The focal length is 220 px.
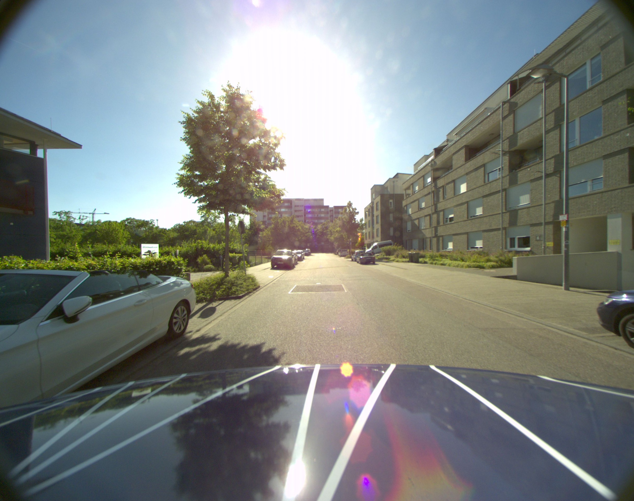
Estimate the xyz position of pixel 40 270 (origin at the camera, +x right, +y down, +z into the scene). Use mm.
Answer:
(-6576, 417, 5282)

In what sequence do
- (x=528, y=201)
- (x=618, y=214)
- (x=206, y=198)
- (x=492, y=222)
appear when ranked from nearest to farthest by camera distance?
(x=206, y=198) → (x=618, y=214) → (x=528, y=201) → (x=492, y=222)

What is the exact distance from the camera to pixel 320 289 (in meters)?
9.80

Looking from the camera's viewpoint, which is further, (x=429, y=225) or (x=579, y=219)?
(x=429, y=225)

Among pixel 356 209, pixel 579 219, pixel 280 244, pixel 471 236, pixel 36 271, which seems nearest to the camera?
pixel 36 271

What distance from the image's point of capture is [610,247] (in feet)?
37.3

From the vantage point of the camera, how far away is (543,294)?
25.7ft

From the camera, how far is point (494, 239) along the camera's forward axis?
1883 cm

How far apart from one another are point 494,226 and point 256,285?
20074 mm

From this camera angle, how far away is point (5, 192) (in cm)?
970

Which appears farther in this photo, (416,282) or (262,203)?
(416,282)

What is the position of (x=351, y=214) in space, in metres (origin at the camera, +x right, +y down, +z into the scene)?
(5.68, -6.66, 38.52)

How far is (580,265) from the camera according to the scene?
11.2 m

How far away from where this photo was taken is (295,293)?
28.4 feet

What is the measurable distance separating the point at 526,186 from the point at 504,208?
213 centimetres

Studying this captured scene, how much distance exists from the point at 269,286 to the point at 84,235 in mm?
89037

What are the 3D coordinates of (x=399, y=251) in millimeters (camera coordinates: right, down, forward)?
(10572, -215, 29046)

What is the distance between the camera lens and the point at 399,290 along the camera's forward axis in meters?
9.21

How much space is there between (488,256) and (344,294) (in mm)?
16572

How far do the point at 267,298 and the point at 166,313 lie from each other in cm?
445

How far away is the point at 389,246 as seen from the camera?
4067 cm

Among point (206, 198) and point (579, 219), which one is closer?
point (206, 198)

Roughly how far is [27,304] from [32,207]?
1226 cm
